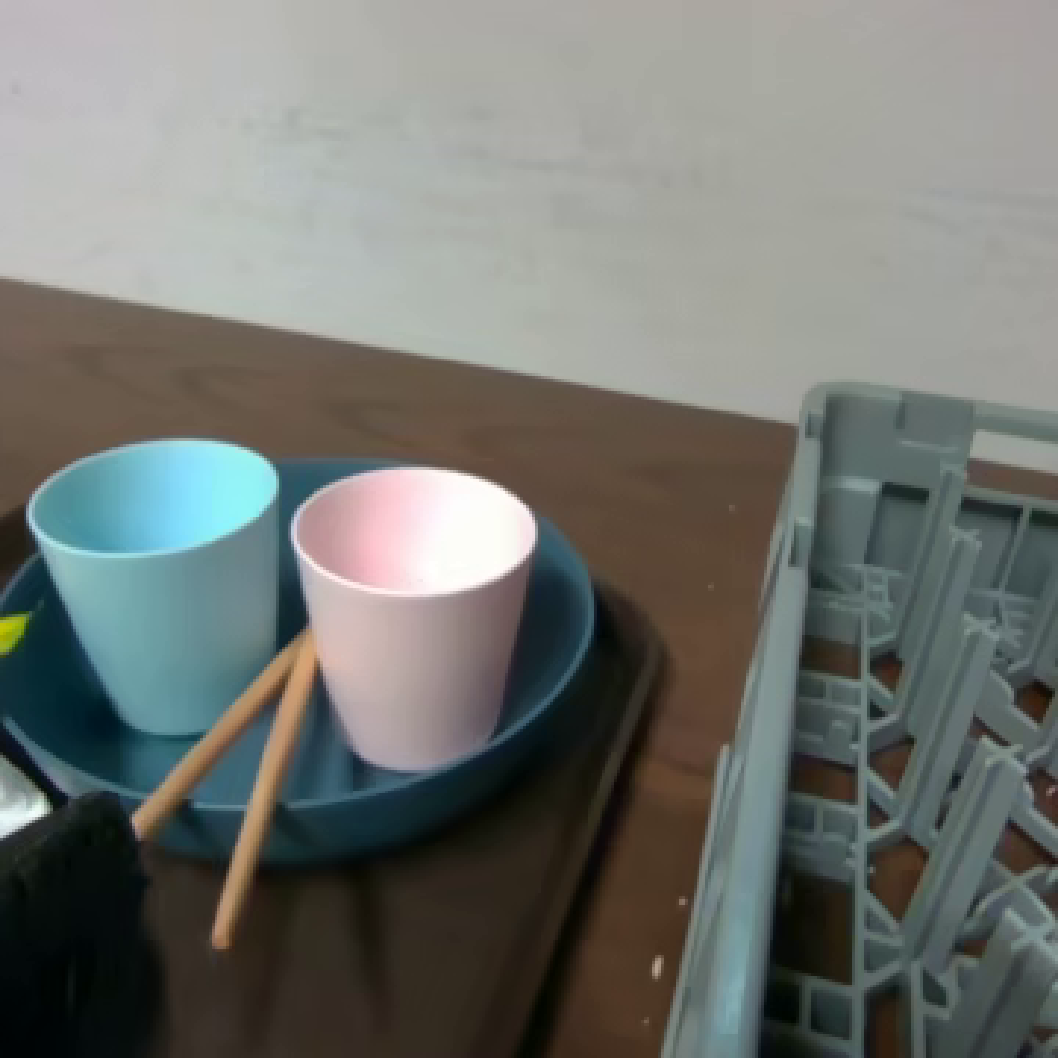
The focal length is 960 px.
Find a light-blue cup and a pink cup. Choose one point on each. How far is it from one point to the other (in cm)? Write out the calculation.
Light-blue cup: at (154, 518), depth ~ 33.2 cm
Pink cup: at (415, 539), depth ~ 32.8 cm
Difference in the image plane ~ 9.3 cm
Depth difference = 33.2 - 32.8 = 0.4 cm
Straight-line distance = sqrt(difference in the image plane**2 + depth difference**2) = sqrt(9.3**2 + 0.4**2) = 9.3 cm
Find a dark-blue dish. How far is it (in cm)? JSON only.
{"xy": [357, 806], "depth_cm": 26.5}
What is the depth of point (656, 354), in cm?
60.9
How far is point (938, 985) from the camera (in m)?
0.254
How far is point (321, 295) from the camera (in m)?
0.664
